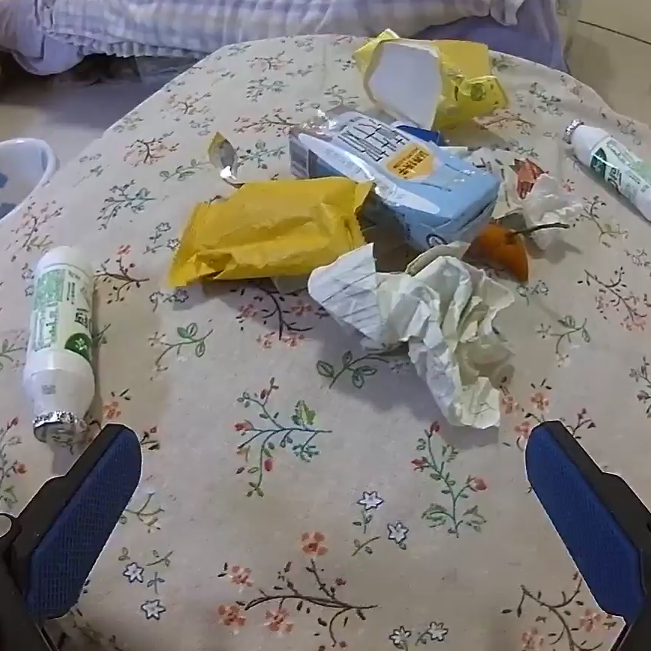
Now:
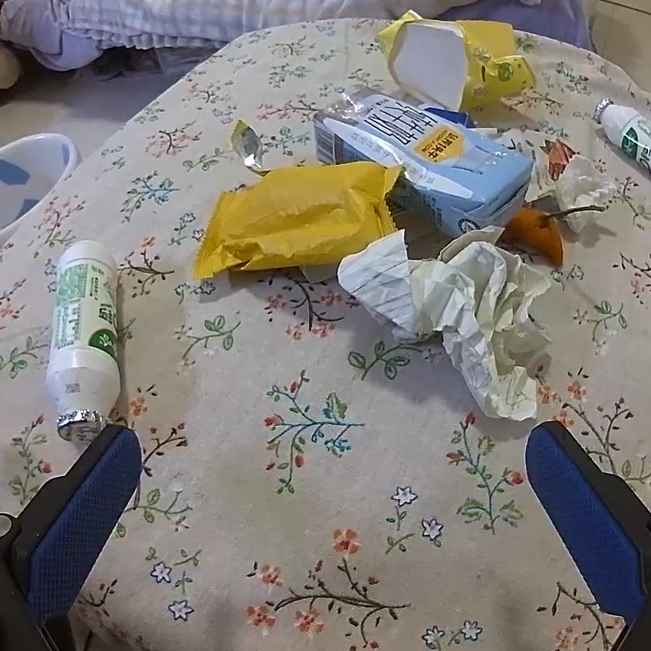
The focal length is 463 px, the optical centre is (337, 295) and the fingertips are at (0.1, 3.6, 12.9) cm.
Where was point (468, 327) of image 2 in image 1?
[432, 338]
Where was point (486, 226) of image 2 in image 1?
[453, 241]
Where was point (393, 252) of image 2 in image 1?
[361, 265]
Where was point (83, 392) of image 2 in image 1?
[59, 394]
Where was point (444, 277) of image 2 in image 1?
[410, 289]
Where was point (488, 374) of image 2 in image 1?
[452, 384]
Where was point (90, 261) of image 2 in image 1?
[68, 266]
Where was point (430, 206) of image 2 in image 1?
[399, 222]
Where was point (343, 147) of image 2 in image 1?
[316, 162]
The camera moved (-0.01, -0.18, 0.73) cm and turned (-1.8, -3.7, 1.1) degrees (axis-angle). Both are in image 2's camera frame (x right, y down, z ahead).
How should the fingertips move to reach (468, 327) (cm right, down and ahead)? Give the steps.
In image 1: (432, 338)
Lens distortion: small
Corrected for the turn = (432, 338) rotated by (1.8, 3.7, -1.1) degrees = (464, 322)
Shift in y = 322 - 327 = -5 px, too small to triangulate
Depth ≈ 17.6 cm
Right of the camera = (x - centre x) · depth / focal length = (468 - 337) · 17.6 / 463 = 5.0 cm
Down from the camera = (y - centre y) · depth / focal length = (327 - 295) · 17.6 / 463 = 1.2 cm
From the fingertips = (right, down, depth) - fingertips = (5.0, 1.2, 17.6) - (0.1, 3.6, 12.9) = (4.9, -2.4, 4.7) cm
Between the fingers? no
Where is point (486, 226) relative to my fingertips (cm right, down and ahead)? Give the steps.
In image 1: (453, 241)
Lens distortion: small
Corrected for the turn = (453, 241) rotated by (1.8, 3.7, -1.1) degrees = (485, 222)
Shift in y = 222 - 226 = -4 px, too small to triangulate
Depth ≈ 20.0 cm
Right of the camera ≈ 6.8 cm
Down from the camera ≈ -3.1 cm
From the fingertips = (right, down, depth) - fingertips = (6.8, -3.1, 20.0) - (0.1, 3.6, 12.9) = (6.7, -6.7, 7.1) cm
Between the fingers? no
